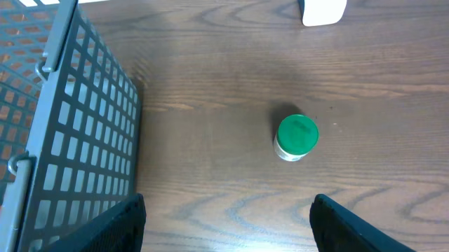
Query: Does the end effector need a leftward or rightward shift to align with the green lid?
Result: Right
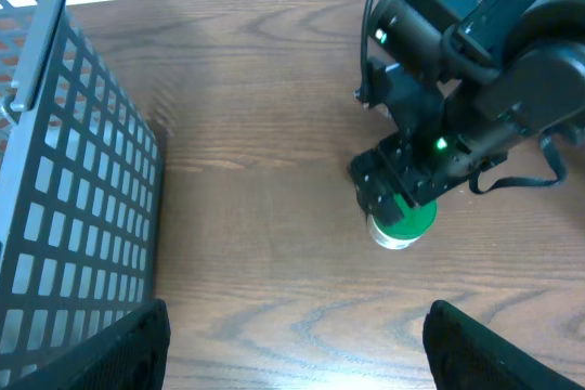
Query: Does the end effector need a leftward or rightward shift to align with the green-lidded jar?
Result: Right
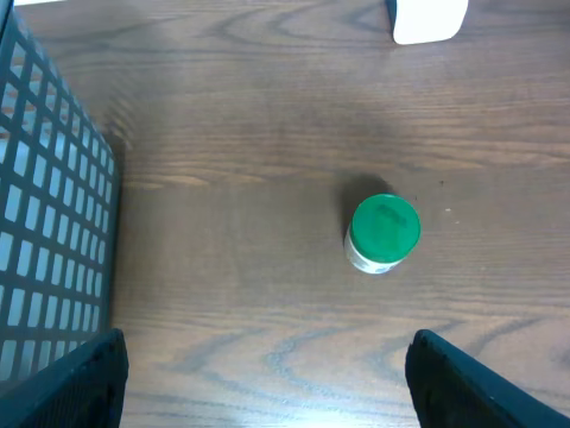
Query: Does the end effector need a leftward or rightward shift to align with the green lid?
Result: Right
